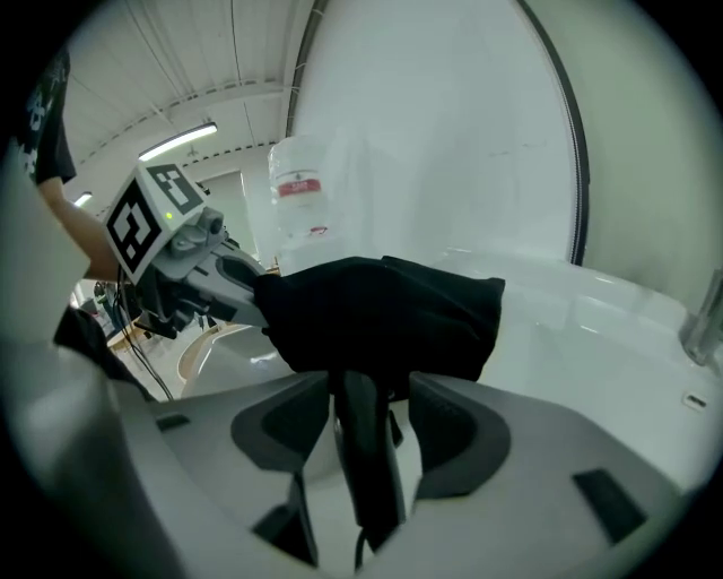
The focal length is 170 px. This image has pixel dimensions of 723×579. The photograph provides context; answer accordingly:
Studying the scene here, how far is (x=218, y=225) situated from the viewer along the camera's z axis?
136mm

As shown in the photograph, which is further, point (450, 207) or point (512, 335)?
point (450, 207)

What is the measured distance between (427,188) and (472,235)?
18.3cm

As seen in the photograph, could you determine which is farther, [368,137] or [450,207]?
[368,137]

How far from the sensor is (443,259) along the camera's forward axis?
43.7cm

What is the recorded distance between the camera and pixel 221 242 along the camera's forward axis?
15.3 cm

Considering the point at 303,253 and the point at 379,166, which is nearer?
the point at 379,166

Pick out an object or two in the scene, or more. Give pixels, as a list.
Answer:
- hair dryer (365, 452)

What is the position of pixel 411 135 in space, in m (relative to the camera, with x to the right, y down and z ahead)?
(0.134, -0.427, 0.381)

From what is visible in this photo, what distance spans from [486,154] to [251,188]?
368.2 cm

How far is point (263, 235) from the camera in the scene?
9.270ft

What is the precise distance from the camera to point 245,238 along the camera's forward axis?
111.40 inches

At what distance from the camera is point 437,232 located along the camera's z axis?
429 millimetres

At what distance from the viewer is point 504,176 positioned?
0.233 metres

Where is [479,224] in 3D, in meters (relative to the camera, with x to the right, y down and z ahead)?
(0.249, -0.132, 0.316)

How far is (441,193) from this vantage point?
37.9 cm

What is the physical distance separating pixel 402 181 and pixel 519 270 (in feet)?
1.365

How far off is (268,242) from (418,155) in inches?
124.63
